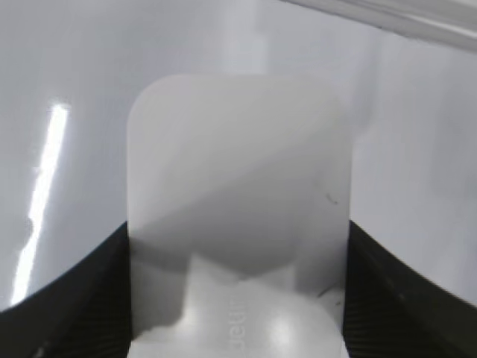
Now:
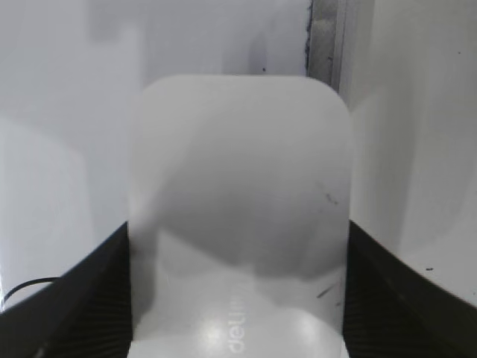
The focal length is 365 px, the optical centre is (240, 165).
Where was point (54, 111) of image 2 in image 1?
[353, 201]
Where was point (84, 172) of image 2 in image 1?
hidden
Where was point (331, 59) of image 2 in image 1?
out of view
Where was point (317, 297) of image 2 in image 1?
moved
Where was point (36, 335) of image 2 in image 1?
on the gripper
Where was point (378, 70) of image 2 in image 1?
out of view
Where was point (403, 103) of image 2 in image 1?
out of view
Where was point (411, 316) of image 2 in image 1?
on the gripper
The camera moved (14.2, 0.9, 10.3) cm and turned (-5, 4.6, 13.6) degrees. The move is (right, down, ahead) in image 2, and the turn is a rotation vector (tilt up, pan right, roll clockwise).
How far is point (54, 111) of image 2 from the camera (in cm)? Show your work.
Same point in image 1: (353, 201)
Lens distortion: small
Corrected for the turn = (353, 201) rotated by (5, -4.6, -13.6) degrees = (323, 145)
Parallax in x = 323 - 54 = 269 px
Pixels from centre = 323 - 240 = 83 px
Depth = (focal length × move right - pixels from centre × move ahead) / parallax = (365 × 14.2 - 83 × 10.3) / 269 = (5183 - 854.9) / 269 = 4328.1 / 269 = 16.1 cm
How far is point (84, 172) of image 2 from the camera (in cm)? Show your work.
Same point in image 1: hidden, so can't triangulate
Depth by eye ≈ 17.0 cm
